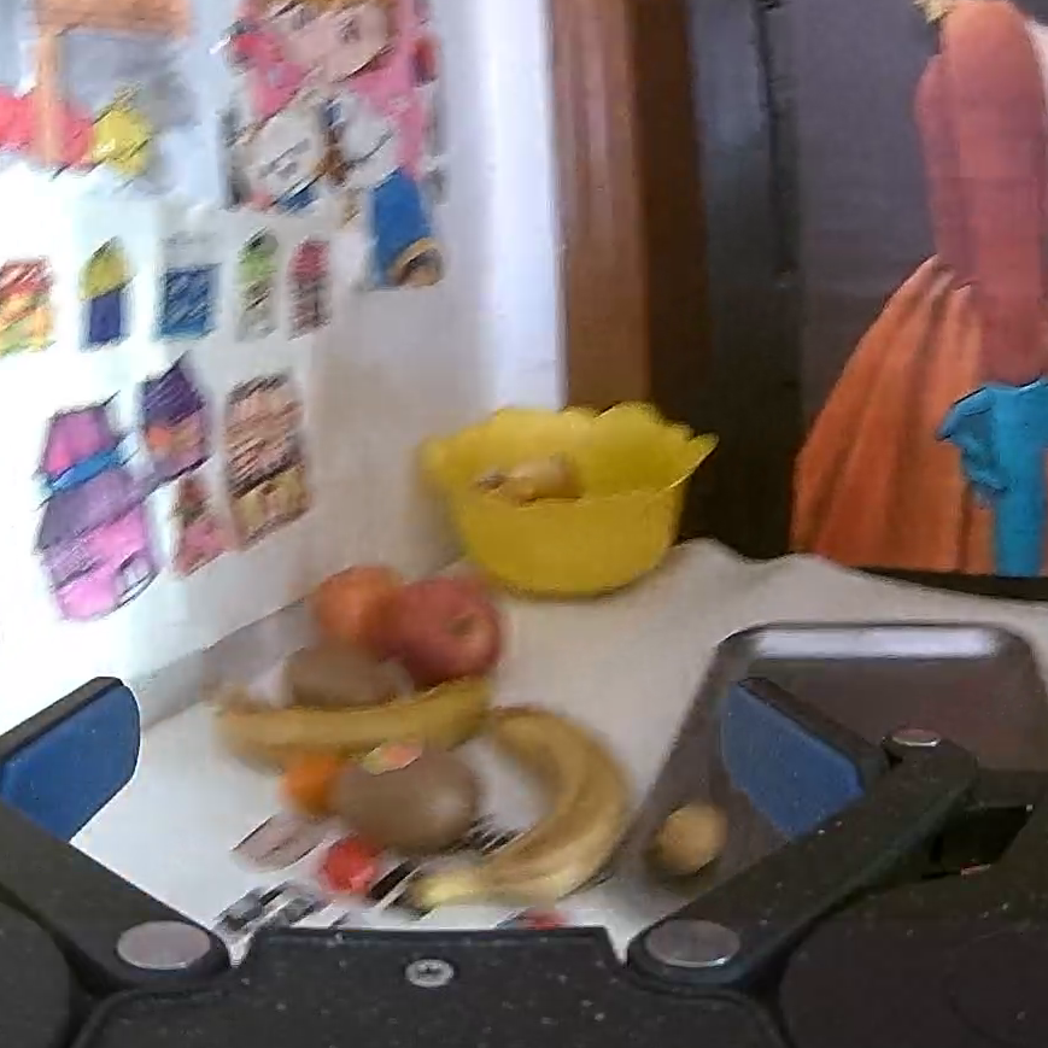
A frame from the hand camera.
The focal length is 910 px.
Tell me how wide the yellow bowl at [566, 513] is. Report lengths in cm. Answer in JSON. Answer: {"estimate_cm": 18.5}
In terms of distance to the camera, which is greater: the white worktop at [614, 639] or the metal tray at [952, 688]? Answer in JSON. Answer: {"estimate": "white worktop"}
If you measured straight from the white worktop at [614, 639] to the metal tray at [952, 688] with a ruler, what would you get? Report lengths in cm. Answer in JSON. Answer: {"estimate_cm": 23.2}
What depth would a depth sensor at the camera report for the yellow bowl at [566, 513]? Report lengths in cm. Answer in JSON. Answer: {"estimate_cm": 62.0}
